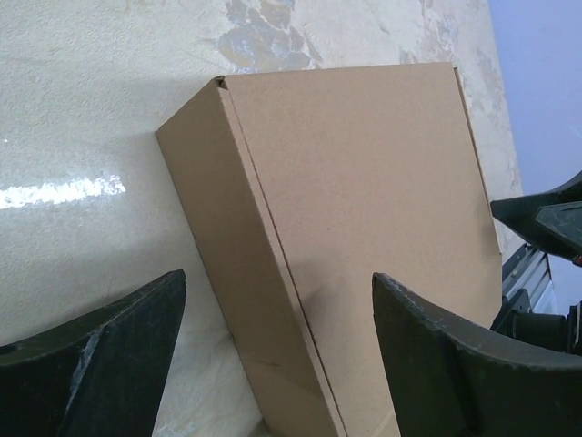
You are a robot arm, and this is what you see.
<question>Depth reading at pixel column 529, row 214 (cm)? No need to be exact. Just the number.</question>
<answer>36</answer>
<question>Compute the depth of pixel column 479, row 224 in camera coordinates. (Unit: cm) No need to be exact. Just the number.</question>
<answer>30</answer>
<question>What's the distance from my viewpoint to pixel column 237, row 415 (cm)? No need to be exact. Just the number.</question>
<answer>19</answer>
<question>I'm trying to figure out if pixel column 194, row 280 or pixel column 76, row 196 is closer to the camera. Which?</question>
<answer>pixel column 76, row 196</answer>
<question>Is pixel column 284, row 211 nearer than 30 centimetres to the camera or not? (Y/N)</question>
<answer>Y</answer>
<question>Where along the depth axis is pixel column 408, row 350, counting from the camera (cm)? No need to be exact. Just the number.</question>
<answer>10</answer>
